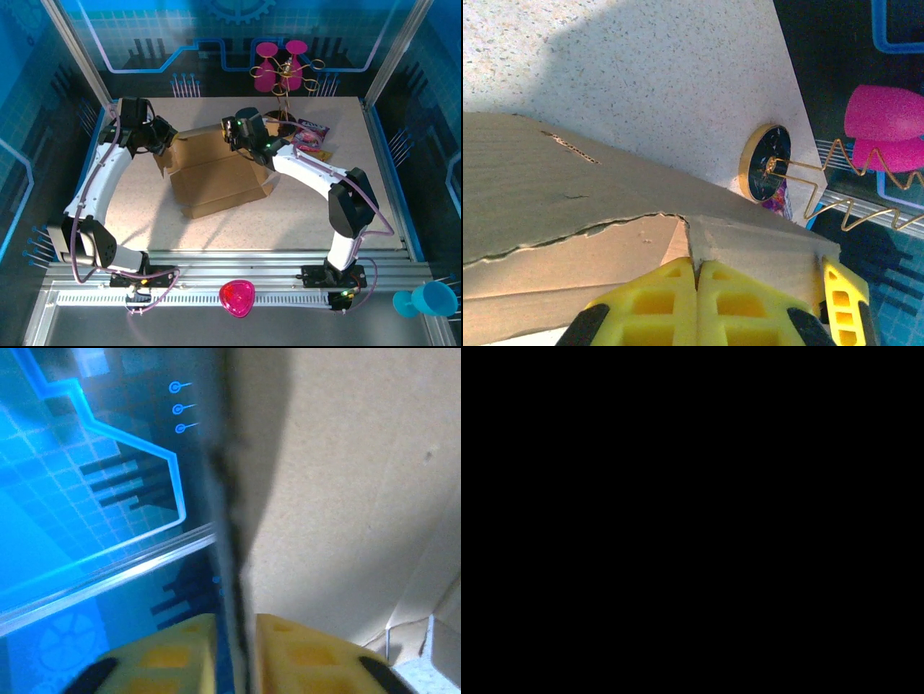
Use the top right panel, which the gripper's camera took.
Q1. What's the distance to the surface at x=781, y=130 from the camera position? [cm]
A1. 54.3

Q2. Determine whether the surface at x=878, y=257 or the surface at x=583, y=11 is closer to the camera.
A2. surface at x=583, y=11

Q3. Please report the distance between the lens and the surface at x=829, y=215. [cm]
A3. 88.2

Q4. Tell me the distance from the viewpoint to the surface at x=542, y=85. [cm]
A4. 25.6

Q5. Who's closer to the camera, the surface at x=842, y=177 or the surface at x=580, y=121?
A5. surface at x=580, y=121

